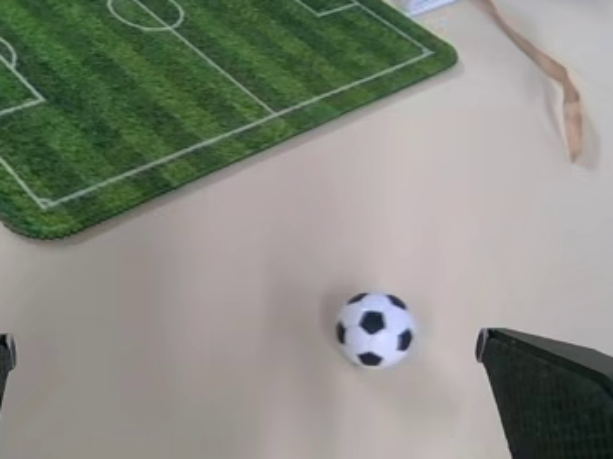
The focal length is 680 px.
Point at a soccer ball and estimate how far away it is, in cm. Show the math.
Location: (373, 321)
Endpoints: (337, 330), (413, 330)
Apparent size = 413 - 337 = 76 px
Real size ≈ 2.1 cm
Depth = focal length * real size / apparent size = 680 * 2.1 / 76 = 18.8 cm
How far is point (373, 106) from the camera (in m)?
0.28
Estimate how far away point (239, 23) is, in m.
0.30
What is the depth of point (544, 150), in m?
0.29
